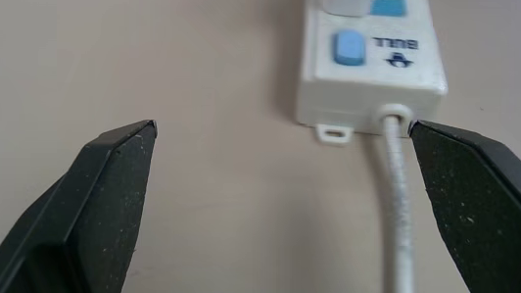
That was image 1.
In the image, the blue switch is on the right.
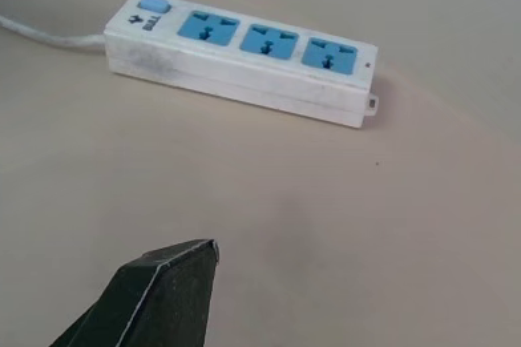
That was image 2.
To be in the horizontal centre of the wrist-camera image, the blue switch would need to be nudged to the right.
